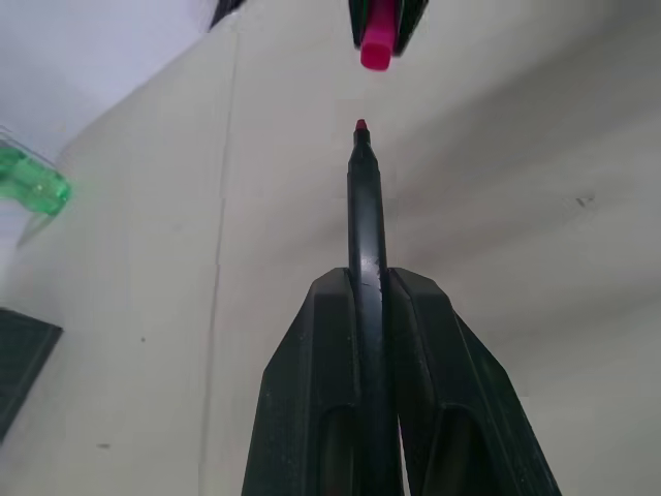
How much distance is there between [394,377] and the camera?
77mm

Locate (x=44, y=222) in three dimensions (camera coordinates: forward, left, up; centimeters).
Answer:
(57.3, 40.6, 3.9)

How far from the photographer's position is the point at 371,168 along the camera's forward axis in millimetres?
107

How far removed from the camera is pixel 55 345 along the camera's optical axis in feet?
1.258

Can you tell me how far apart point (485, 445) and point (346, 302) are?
0.033 metres

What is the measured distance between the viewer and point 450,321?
70mm

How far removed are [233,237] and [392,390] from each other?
0.242m

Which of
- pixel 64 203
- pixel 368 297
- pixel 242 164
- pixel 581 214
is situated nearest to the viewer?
pixel 368 297

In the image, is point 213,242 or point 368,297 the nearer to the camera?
point 368,297

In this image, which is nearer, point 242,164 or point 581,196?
point 581,196

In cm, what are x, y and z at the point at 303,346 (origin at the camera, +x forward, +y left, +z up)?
(6.8, 0.5, -1.6)

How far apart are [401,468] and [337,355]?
0.025 metres

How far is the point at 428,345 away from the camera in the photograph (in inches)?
2.58

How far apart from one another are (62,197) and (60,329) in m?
0.247

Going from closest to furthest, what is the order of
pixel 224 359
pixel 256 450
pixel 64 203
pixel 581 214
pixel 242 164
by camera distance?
pixel 256 450, pixel 581 214, pixel 224 359, pixel 242 164, pixel 64 203

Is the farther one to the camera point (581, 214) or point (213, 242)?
point (213, 242)

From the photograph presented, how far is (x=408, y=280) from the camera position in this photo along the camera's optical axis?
0.274 feet

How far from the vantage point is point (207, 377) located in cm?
24.8

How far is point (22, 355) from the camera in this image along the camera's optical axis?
353 mm

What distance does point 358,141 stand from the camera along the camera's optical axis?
0.373 ft

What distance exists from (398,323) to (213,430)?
18.8 centimetres

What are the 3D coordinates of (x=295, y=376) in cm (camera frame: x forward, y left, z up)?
(6.4, 0.5, -2.0)
